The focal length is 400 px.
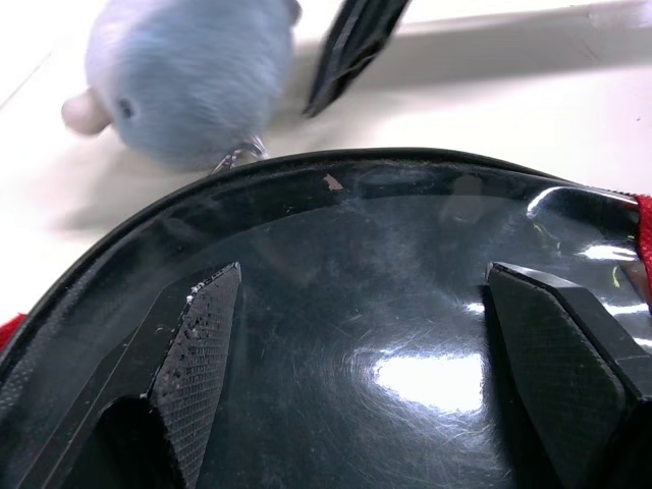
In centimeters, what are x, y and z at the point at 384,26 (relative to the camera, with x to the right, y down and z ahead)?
(2.2, -7.9, 14.3)

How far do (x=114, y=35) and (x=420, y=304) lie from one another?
0.120 metres

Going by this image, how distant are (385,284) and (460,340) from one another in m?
0.024

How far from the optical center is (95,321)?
0.359 ft

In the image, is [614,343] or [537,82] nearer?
[614,343]

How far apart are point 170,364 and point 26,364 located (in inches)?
2.60

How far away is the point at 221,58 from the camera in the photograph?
127 mm

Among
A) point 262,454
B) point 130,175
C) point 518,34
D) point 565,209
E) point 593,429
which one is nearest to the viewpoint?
point 593,429

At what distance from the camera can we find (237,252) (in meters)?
0.121

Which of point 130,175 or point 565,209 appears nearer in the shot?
point 565,209

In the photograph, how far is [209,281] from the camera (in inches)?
3.56

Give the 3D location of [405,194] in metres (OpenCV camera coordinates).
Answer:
(0.026, -0.017, 0.126)

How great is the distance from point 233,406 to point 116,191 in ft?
0.315

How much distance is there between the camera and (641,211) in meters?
0.106

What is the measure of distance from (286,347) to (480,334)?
4.8cm

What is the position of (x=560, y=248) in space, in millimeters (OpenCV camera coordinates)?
(65, 0, 109)

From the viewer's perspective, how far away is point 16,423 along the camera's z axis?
9.5 centimetres

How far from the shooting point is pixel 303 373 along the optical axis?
9.6 cm

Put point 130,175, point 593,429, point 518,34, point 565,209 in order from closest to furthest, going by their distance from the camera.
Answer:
point 593,429
point 565,209
point 130,175
point 518,34

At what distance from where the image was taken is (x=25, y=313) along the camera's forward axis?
111mm

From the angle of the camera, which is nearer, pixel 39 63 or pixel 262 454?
pixel 262 454

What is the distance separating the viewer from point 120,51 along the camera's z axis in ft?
0.392

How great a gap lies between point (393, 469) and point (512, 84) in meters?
0.158
